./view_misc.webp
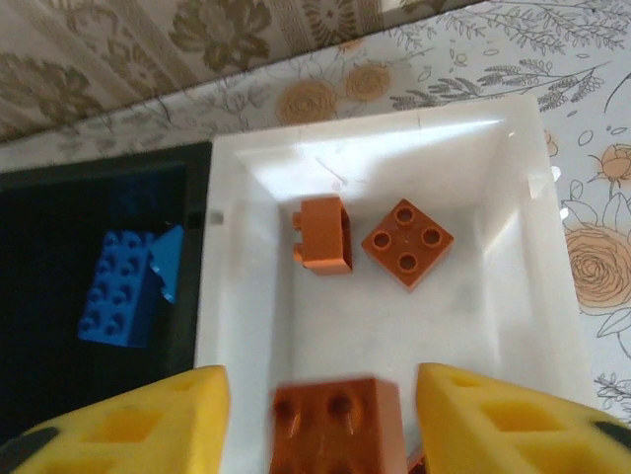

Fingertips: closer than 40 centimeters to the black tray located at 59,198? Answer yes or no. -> Yes
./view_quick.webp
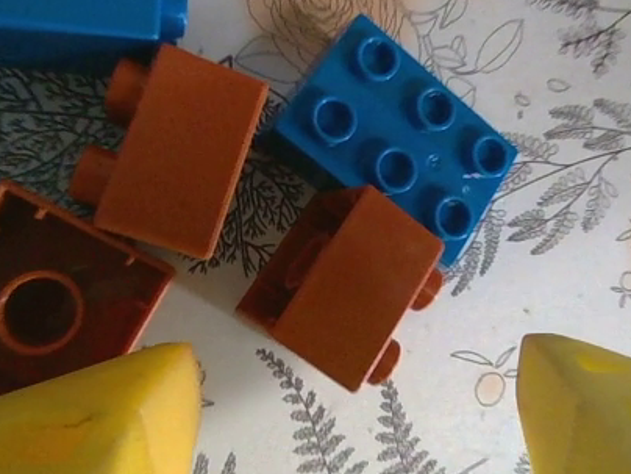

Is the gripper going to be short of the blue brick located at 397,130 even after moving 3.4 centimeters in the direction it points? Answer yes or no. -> Yes
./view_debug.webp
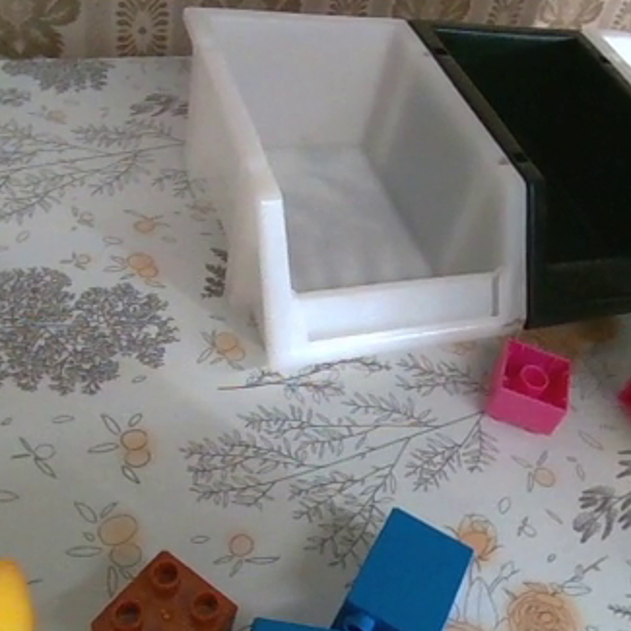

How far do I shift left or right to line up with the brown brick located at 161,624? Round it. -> 7 centimeters left
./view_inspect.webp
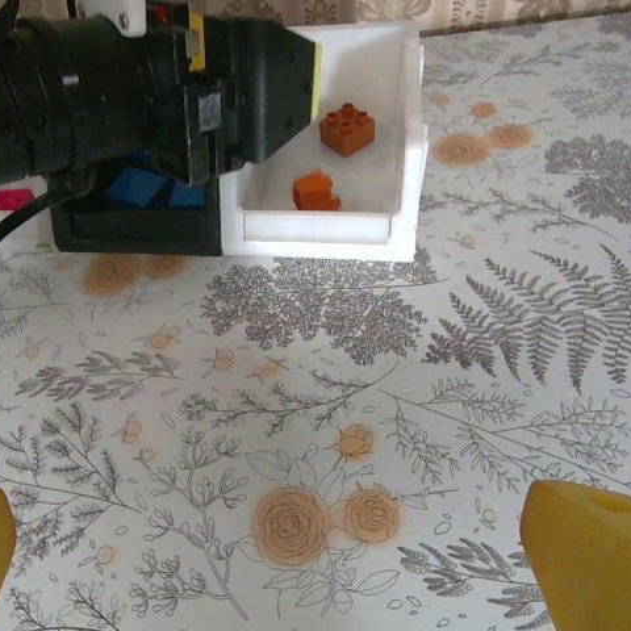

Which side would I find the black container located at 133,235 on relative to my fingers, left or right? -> Left
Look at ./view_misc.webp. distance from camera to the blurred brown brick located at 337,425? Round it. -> 9 centimeters
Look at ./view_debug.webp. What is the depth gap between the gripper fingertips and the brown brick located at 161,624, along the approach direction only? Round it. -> 9 centimeters
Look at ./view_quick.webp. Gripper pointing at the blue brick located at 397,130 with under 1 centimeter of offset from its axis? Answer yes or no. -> No
